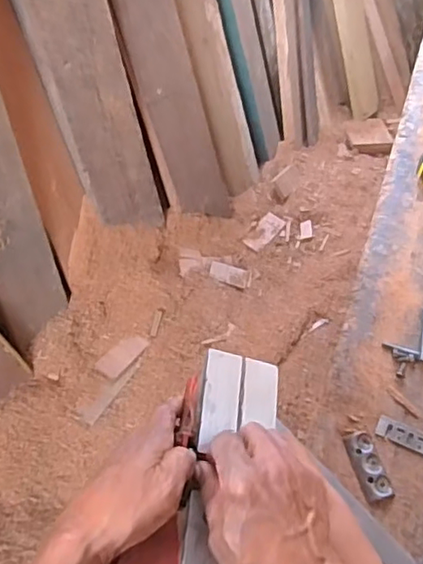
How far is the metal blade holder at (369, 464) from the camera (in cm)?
69.5
